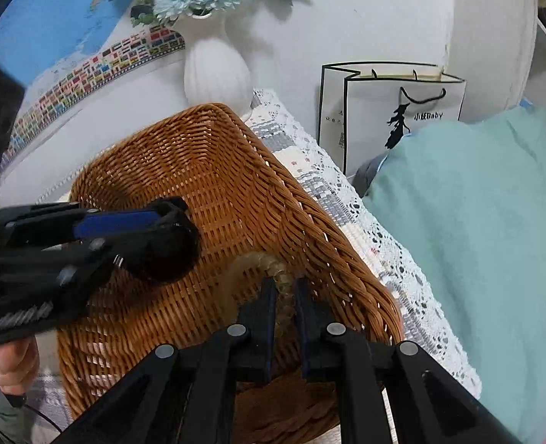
1. Check which of the spot at <329, 297> and the spot at <258, 273> is farther from the camera. Tell me briefly.
My answer is the spot at <258, 273>.
2. Which is farther out, the spot at <114, 328> or the spot at <111, 366>? Tell me briefly.
It would be the spot at <114, 328>.
3. What's the length of the vector from the spot at <111, 366> to the spot at <329, 297>? (in millimeters) Tell me briefly.
Just about 159 millimetres.
4. does the spot at <379, 179> sit closer to the lens than the spot at <363, 267> does
True or false?
false
